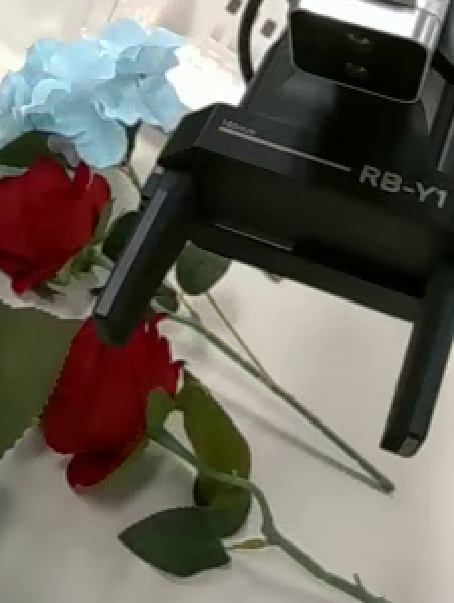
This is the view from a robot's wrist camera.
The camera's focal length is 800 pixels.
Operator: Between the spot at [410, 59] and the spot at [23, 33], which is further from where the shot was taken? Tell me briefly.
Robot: I think the spot at [23, 33].
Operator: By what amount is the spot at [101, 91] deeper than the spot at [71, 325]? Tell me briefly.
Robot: 3.7 inches behind.
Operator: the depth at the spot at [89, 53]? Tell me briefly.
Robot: Maybe 19.3 inches.
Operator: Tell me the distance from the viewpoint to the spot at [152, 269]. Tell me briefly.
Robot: Depth: 10.7 inches.
